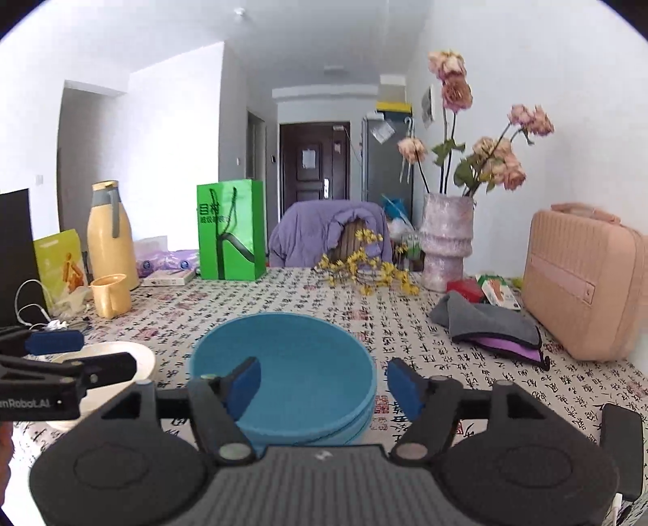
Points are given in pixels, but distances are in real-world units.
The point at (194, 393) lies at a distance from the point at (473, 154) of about 0.703 meters.
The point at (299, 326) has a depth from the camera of 0.288 meters.
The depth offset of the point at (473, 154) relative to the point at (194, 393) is 0.488 meters.
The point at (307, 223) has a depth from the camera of 1.370 meters.
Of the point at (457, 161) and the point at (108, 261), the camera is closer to the point at (108, 261).
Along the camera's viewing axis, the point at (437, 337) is 0.478 meters out.
